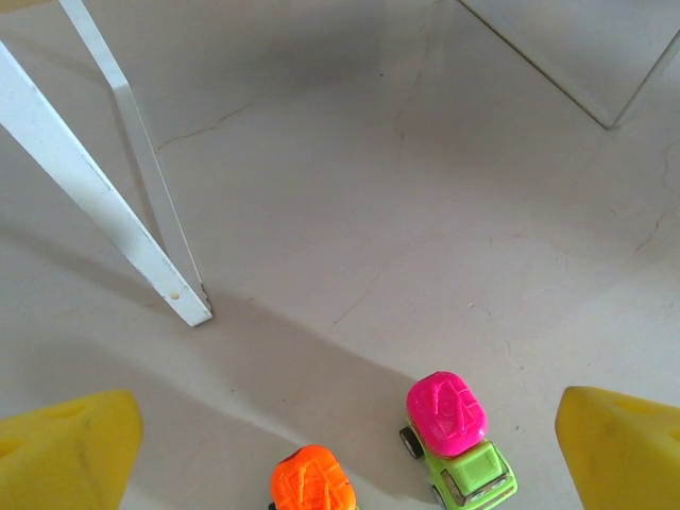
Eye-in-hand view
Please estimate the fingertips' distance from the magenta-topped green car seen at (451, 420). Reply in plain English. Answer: Distance is 0.074 metres.
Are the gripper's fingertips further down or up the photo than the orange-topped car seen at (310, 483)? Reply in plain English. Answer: The gripper's fingertips are further up in the photo.
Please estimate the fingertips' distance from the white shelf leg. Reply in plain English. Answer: Distance is 0.096 metres.
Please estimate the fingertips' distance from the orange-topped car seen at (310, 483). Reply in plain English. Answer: Distance is 0.065 metres.
